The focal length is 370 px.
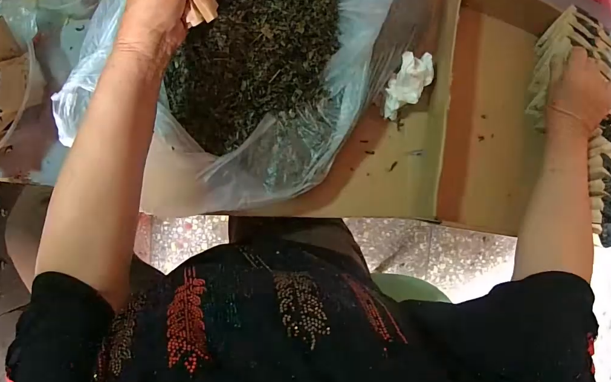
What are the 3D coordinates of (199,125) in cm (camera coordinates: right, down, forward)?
(-11.0, -6.6, 36.5)

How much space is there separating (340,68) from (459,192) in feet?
0.693

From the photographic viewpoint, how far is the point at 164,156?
35.8 cm

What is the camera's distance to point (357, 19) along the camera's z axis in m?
0.346

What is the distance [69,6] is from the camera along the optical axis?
0.403 meters

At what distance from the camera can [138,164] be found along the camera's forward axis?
0.902ft

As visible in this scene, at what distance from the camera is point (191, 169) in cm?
35.3

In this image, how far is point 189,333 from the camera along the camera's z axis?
0.696ft

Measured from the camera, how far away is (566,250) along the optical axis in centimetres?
28.8

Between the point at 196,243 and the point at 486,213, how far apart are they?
2.415 feet

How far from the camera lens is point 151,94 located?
0.274 metres

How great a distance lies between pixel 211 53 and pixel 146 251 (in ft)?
2.457

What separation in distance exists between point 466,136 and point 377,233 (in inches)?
22.39

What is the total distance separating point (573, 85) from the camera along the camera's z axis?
0.325 m

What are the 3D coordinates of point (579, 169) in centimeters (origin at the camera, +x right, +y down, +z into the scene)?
(29.7, -2.7, 32.5)

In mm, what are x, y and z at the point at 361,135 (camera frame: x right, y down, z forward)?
(64, -65, 430)
